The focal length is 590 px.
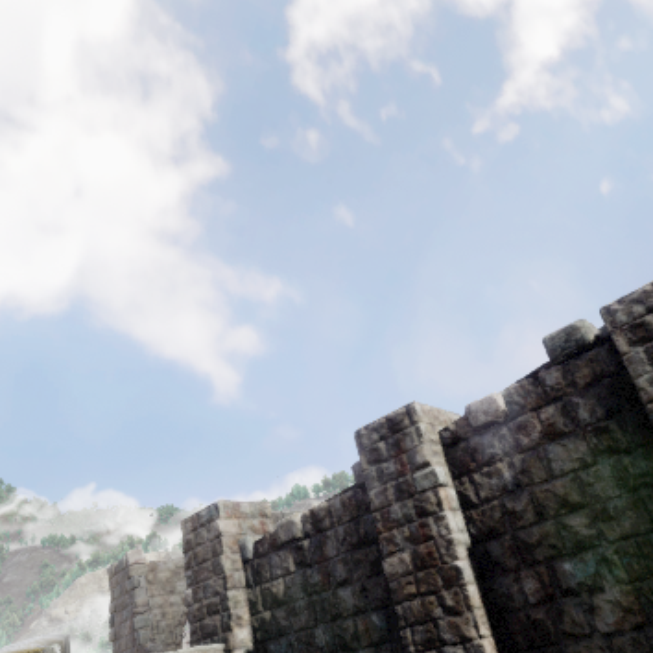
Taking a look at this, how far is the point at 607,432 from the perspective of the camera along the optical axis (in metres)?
6.86

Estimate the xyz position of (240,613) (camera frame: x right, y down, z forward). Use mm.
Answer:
(-1484, 5213, 10596)

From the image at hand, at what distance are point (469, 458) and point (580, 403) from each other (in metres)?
1.81

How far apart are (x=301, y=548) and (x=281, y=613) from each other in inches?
46.0

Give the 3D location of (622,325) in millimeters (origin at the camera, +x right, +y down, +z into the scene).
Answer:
(3588, 11, 6707)

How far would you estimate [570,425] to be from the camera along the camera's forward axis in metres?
7.23

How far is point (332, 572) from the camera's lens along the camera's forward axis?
9492 mm

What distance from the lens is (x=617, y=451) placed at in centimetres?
672

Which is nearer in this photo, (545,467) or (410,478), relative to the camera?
(545,467)

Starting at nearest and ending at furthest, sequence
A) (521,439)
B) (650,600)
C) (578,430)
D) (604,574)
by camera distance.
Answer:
(650,600)
(604,574)
(578,430)
(521,439)

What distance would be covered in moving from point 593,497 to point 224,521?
281 inches

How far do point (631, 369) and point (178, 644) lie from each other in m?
19.7

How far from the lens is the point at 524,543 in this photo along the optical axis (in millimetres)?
7254

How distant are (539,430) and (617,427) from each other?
1036 mm

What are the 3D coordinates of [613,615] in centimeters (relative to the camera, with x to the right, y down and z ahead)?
(334, 338, 626)

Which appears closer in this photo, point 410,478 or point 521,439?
point 521,439

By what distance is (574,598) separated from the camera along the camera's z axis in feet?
21.7

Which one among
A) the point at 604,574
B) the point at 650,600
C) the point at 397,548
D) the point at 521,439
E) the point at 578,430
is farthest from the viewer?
the point at 397,548

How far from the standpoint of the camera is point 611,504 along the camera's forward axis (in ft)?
21.7

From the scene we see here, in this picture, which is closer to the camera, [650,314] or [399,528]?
[650,314]

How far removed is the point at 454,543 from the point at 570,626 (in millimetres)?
1737

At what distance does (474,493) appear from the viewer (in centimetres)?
797

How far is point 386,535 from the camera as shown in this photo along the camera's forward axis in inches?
331
